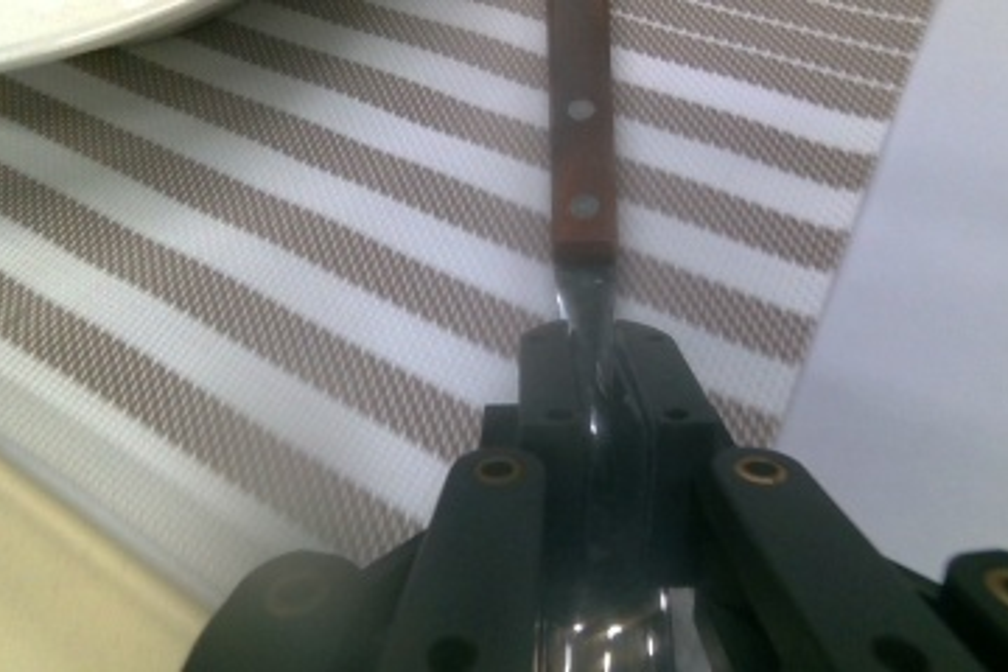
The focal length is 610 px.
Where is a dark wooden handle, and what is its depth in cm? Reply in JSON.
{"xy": [581, 40], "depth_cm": 15.3}
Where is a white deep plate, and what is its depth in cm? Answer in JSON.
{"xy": [4, 35], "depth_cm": 11.7}
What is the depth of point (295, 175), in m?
0.14
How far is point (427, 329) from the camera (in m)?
0.12
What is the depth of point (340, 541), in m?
0.10
